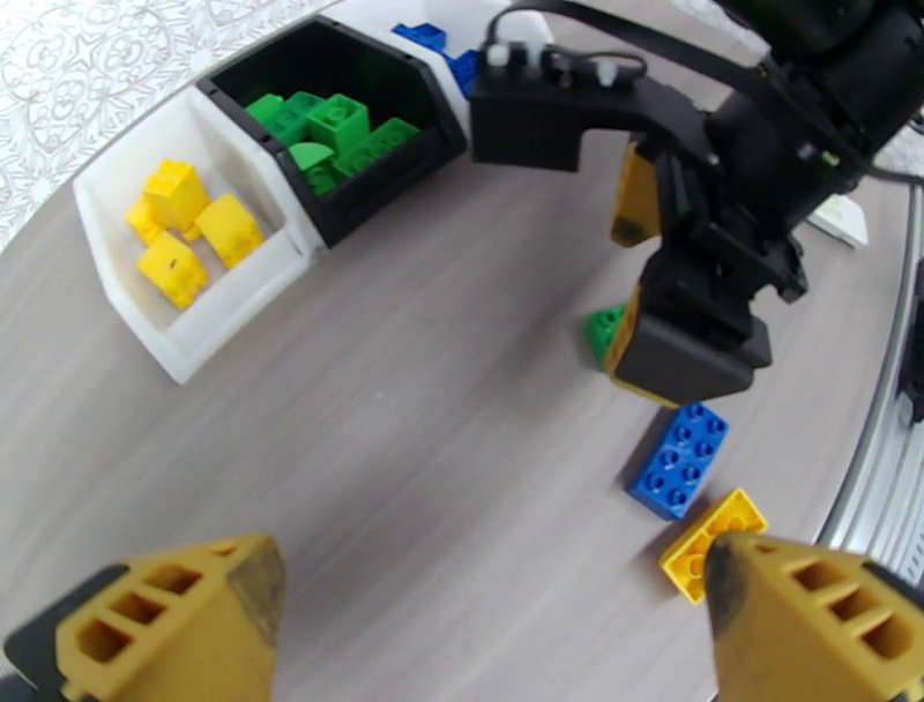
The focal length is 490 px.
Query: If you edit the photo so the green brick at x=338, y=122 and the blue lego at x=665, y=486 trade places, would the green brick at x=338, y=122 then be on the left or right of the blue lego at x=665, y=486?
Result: right
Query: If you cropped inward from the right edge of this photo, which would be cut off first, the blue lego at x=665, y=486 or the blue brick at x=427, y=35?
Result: the blue lego
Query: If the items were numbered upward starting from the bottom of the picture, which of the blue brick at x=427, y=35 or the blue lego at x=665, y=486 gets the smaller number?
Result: the blue lego
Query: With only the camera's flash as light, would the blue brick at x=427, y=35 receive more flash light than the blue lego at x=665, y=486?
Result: no
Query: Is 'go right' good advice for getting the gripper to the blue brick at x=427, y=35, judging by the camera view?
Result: no
